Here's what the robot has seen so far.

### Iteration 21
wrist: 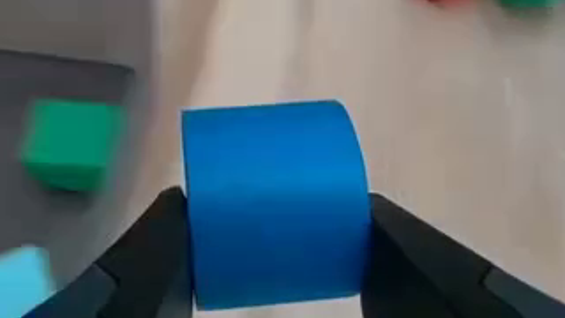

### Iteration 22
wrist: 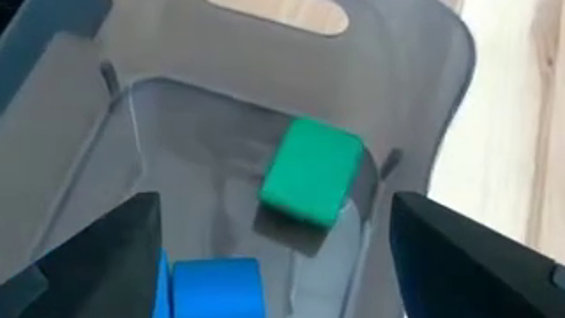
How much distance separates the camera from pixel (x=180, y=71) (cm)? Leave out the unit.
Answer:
25.5
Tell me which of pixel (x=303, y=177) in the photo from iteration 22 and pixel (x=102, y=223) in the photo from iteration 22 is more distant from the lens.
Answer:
pixel (x=303, y=177) in the photo from iteration 22
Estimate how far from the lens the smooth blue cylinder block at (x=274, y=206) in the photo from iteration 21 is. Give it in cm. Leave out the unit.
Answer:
9.4
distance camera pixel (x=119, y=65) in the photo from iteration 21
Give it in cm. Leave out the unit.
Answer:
26.6
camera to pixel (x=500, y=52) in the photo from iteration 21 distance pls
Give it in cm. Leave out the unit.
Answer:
29.2
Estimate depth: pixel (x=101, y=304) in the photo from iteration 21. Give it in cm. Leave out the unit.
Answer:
6.4
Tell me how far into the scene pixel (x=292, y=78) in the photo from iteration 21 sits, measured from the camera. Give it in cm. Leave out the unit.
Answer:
27.2
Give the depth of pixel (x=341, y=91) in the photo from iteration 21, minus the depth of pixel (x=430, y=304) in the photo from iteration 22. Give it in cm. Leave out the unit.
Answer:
17.7
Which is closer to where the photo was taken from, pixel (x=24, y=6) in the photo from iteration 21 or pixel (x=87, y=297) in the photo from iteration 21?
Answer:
pixel (x=87, y=297) in the photo from iteration 21
